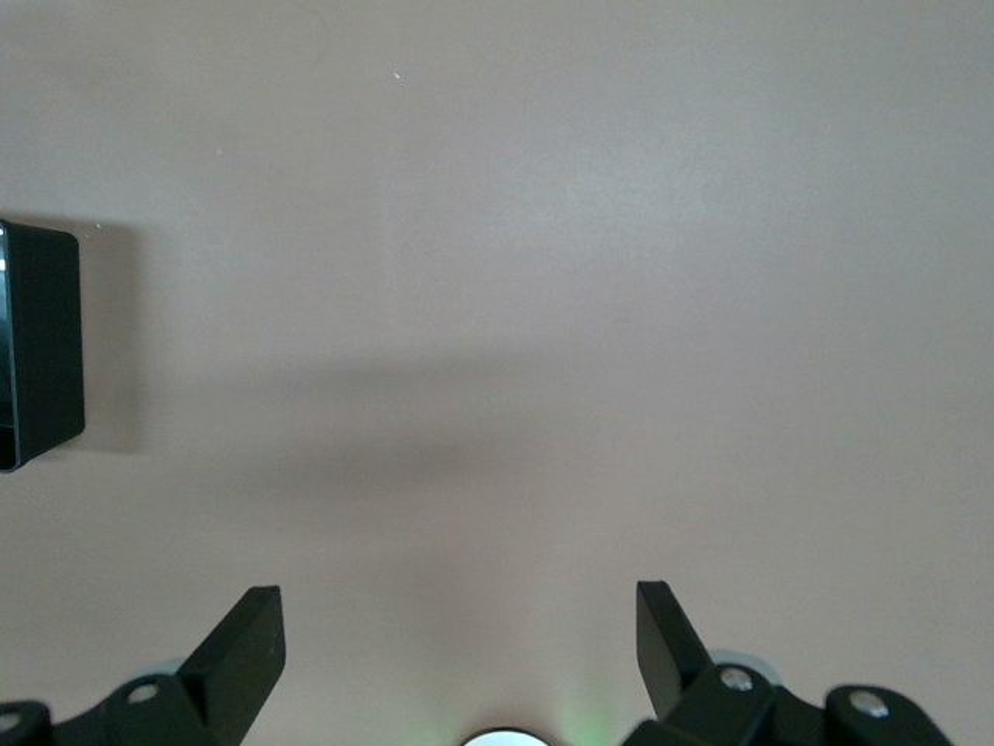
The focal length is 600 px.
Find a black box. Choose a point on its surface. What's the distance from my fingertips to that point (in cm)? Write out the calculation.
Where the fingertips would meet: pixel (461, 594), depth ≈ 16.4 cm
Black box: pixel (41, 345), depth ≈ 57.9 cm
Ahead = object depth − fingertip depth = 57.9 − 16.4 = 41.5 cm
Right of the fingertips ≈ -43.6 cm
Down from the fingertips ≈ -8.9 cm
Straight-line distance = √(ahead² + right² + down²) = √(41.5² + (-43.6)² + (-8.9)²) = 60.8 cm
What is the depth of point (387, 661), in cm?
70.8
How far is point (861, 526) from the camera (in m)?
0.65
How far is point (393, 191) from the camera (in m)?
0.61
